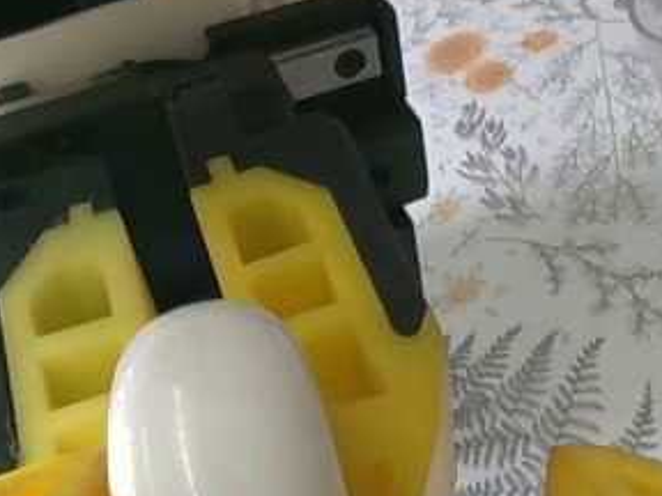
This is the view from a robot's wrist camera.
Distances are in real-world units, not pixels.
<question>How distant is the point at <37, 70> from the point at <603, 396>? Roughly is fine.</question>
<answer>282 millimetres</answer>
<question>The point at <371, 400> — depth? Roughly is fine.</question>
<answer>114 millimetres</answer>
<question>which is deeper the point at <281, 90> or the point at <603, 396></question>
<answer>the point at <603, 396></answer>
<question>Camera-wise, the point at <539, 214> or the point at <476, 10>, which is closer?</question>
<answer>the point at <539, 214></answer>
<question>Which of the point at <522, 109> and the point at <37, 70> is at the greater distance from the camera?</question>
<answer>the point at <522, 109></answer>
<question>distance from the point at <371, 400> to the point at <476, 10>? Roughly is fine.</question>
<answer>508 millimetres</answer>
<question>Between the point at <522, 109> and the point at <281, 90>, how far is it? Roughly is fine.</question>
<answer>380 millimetres</answer>
